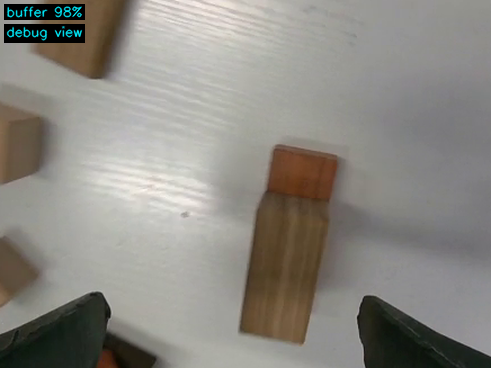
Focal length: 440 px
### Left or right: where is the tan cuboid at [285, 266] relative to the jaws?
Right.

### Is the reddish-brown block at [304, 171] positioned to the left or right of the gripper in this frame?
Right.

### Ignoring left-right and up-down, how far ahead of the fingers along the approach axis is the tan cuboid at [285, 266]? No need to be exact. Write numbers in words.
Three centimetres.

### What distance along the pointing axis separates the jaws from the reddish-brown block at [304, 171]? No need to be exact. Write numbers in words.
Seven centimetres.

